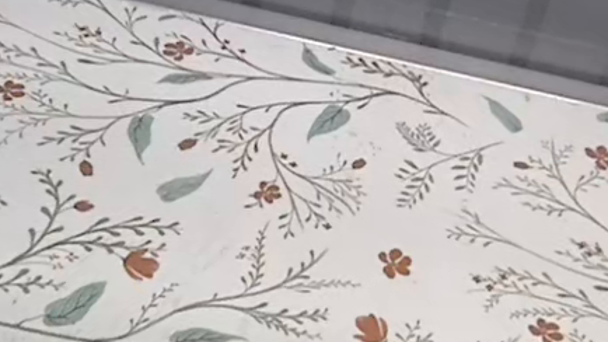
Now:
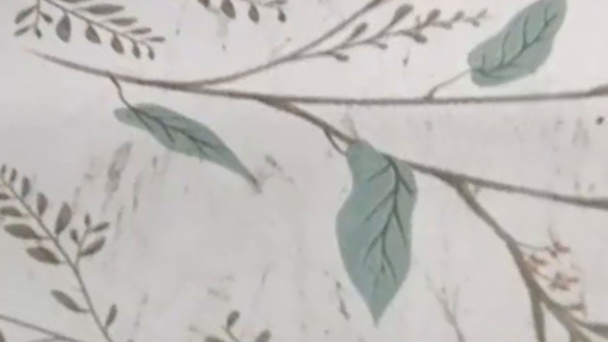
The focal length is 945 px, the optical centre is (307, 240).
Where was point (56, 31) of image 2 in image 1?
out of view
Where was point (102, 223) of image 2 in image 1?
out of view
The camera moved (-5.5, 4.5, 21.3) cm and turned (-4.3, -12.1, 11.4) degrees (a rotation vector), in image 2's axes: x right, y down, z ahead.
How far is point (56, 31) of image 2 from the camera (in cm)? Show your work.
Same point in image 1: out of view, so can't triangulate
Depth by eye ≈ 23.0 cm
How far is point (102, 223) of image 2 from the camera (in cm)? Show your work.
Same point in image 1: out of view, so can't triangulate
Depth by eye ≈ 19.1 cm
